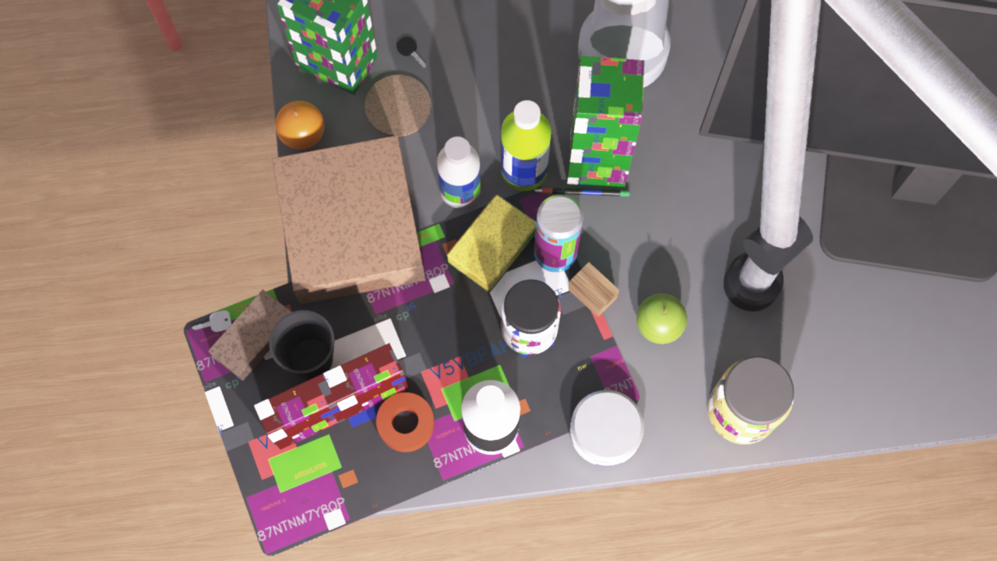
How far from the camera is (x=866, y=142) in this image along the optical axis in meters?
1.473

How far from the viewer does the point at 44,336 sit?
244.9 centimetres

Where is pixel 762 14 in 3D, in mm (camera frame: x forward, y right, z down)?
(1250, 252, -255)

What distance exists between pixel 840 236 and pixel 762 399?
281mm

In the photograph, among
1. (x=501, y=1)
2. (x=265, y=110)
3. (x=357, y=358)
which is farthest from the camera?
(x=265, y=110)

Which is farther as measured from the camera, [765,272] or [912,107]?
[765,272]

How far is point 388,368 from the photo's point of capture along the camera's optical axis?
4.833 feet

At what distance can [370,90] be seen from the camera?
1.683 m

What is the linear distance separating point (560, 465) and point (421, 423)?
171 millimetres

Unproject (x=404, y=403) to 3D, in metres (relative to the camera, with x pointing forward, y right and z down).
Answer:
(1.541, -0.111, 0.145)

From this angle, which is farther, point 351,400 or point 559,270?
point 559,270

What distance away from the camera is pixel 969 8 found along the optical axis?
1.184 meters

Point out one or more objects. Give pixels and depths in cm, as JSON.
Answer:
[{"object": "can", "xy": [558, 233], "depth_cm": 148.4}, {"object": "pen", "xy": [583, 192], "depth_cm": 163.6}]

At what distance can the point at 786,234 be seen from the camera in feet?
4.592

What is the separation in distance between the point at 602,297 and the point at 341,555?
3.216 feet

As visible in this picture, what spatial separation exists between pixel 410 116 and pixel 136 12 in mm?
1212

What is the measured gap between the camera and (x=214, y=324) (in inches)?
62.46

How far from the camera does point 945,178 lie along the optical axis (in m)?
1.553
